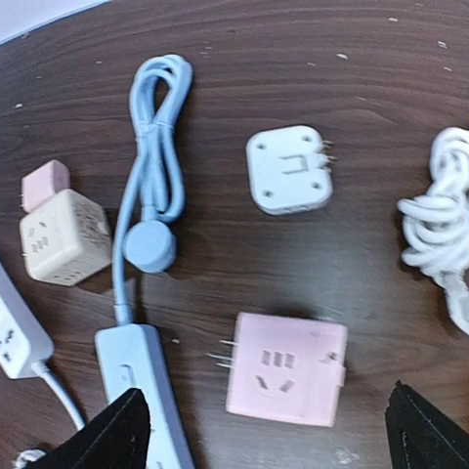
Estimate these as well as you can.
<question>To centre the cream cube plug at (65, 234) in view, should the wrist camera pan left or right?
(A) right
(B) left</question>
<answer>B</answer>
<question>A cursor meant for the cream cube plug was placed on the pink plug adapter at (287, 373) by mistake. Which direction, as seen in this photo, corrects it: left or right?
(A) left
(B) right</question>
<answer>A</answer>
